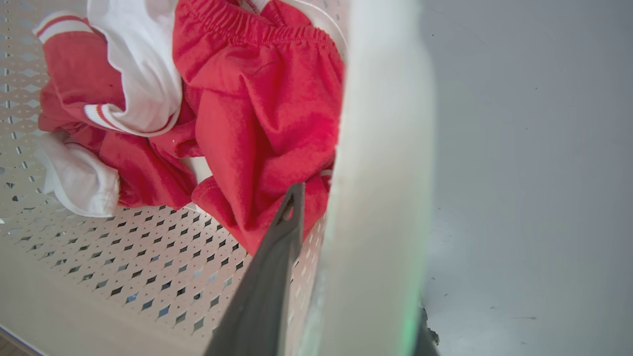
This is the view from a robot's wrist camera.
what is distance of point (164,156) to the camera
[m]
Roughly 0.232 metres.

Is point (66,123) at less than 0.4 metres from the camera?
Yep.

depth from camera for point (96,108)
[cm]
Roughly 17.7 centimetres.

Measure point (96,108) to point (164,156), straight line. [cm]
Roughly 6.6 centimetres.

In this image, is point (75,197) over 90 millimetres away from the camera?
Yep.

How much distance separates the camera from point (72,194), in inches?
Roughly 7.5 inches.

